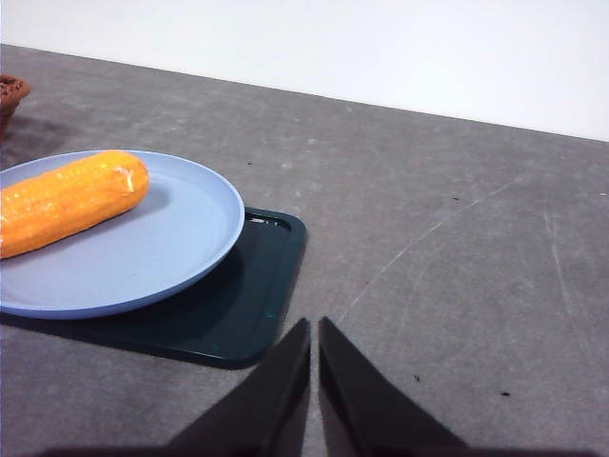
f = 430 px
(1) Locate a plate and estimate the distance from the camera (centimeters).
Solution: (182, 239), 33 cm
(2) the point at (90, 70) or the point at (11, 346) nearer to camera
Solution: point at (11, 346)
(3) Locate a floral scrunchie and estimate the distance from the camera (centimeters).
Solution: no floral scrunchie visible
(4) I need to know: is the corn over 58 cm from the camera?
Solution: no
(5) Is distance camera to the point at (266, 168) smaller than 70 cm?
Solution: yes
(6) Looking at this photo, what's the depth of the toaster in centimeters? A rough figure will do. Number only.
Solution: not in frame
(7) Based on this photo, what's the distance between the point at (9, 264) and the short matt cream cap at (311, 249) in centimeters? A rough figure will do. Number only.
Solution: not found
